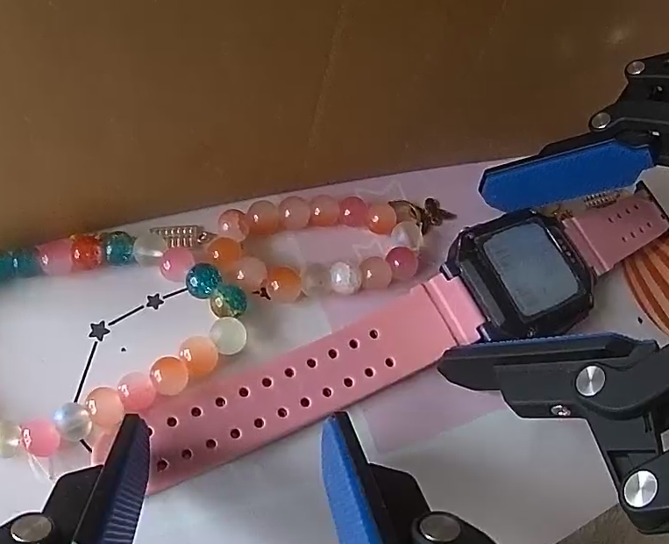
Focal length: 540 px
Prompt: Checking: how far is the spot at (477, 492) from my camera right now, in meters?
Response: approx. 0.136 metres

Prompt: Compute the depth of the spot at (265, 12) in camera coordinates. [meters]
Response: approx. 0.110 metres

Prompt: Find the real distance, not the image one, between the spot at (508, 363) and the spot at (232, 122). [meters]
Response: approx. 0.093 metres

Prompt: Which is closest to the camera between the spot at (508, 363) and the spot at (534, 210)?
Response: the spot at (508, 363)

